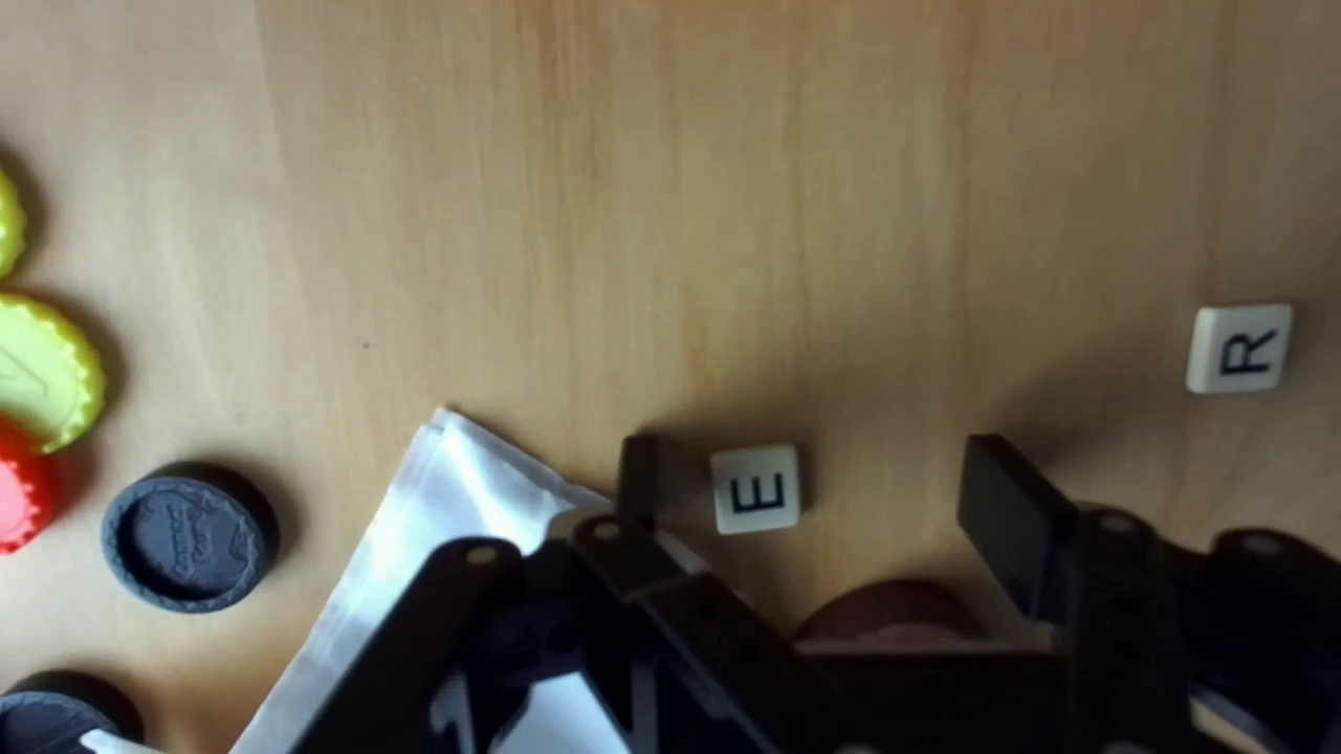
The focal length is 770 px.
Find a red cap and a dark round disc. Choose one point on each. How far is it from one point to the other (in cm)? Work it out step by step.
Red cap: pixel (25, 467), depth: about 15.0 cm
Dark round disc: pixel (189, 525), depth: about 15.8 cm
Gap across the image: about 3.0 cm
Depth gap = 15.8 - 15.0 = 0.8 cm
Straight-line distance = sqrt(gap across the image^2 + depth gap^2) = sqrt(3.0^2 + 0.8^2) = 3.1 cm
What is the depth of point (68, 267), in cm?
14.7
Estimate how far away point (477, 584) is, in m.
0.106
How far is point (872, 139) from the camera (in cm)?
14.9
